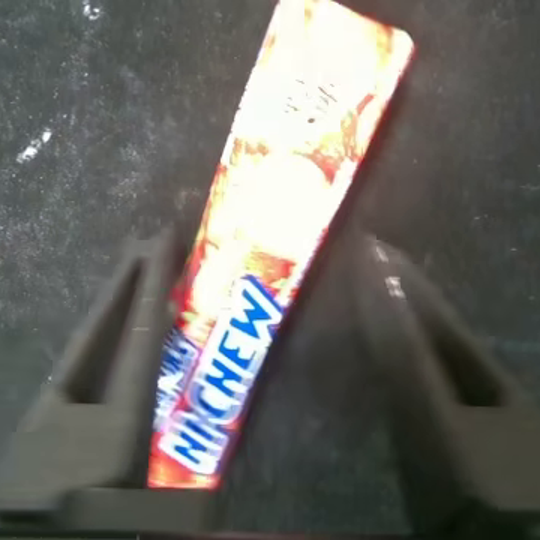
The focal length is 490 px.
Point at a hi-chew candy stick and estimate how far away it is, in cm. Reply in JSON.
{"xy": [333, 57], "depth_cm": 9.8}
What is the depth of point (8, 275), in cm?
13.1
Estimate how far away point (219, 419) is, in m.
0.117
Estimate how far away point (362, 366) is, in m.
0.133
